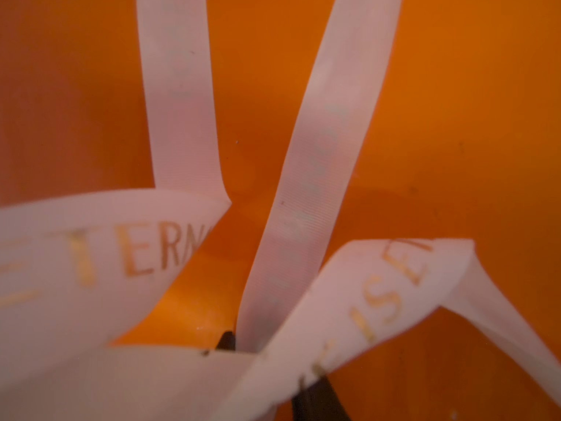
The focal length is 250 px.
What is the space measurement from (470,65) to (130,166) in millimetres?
119

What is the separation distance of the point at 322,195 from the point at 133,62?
87mm

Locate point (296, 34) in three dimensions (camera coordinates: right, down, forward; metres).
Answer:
(0.005, -0.056, 0.084)

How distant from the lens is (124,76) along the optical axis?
9.1 cm

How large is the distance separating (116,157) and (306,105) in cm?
7.6

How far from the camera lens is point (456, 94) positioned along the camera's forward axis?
0.258 ft

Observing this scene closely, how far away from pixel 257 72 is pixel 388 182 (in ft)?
0.189

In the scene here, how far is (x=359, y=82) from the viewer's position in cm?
8.2

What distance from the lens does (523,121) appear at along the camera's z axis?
77mm

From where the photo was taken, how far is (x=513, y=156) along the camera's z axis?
0.078 metres

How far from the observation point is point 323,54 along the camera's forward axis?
83 mm

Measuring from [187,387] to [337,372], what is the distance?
5.5 cm

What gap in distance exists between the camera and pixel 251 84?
0.087 meters

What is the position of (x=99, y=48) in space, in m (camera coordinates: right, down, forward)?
(-0.072, -0.060, 0.091)

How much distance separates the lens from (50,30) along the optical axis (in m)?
0.093

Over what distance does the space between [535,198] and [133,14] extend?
0.148 m

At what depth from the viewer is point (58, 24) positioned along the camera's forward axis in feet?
0.304

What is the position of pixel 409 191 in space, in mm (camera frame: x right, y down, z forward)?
(41, -6, 82)
